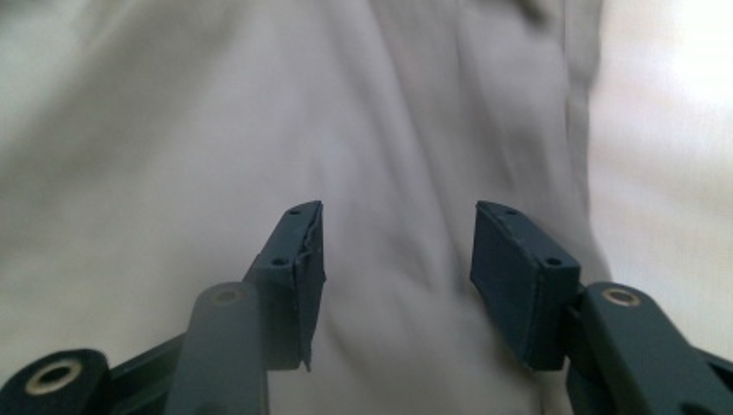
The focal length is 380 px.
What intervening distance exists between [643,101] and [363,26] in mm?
125

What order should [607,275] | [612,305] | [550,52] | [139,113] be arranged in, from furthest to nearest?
1. [139,113]
2. [550,52]
3. [607,275]
4. [612,305]

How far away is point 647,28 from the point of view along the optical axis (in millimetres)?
170

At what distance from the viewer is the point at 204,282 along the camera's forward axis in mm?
143

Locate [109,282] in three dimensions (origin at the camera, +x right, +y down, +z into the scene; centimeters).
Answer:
(-10.7, 3.2, 15.5)

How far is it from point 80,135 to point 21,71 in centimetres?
10.0

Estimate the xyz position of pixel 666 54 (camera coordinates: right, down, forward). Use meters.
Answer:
(0.130, -0.066, 0.161)

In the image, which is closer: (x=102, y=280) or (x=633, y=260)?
(x=633, y=260)

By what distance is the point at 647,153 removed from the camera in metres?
0.14

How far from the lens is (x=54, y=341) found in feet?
0.48

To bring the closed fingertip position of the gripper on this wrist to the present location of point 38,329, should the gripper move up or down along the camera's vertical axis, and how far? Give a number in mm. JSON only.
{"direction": "down", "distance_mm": 44}

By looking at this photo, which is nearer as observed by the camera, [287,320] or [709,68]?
[287,320]

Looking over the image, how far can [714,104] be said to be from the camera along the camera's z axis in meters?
0.15

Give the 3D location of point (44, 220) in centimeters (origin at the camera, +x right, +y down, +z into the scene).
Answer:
(-15.1, 0.6, 17.5)

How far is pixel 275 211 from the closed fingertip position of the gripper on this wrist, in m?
0.06

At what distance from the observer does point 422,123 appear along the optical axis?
147 mm

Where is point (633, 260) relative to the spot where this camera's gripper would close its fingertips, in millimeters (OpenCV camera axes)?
(82, 12, 15)

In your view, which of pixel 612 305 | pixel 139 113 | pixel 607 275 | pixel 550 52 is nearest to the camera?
pixel 612 305

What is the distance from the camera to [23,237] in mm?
174

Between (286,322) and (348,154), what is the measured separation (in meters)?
0.09

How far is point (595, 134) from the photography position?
0.499ft

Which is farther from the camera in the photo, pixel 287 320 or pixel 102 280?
pixel 102 280

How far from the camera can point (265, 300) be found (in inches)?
2.82

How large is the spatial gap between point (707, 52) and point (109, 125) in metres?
0.28

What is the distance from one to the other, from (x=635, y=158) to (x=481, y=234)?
3.75 inches

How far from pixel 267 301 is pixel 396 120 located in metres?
0.10

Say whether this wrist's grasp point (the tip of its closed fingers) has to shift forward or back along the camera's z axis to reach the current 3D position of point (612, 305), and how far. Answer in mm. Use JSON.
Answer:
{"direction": "back", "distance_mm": 50}
